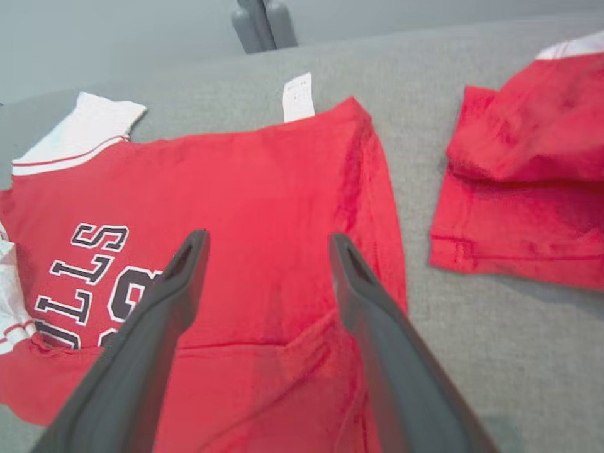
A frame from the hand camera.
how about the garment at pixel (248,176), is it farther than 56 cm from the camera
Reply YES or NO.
NO.
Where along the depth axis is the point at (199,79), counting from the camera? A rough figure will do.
33 cm.
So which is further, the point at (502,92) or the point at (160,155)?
The point at (160,155).
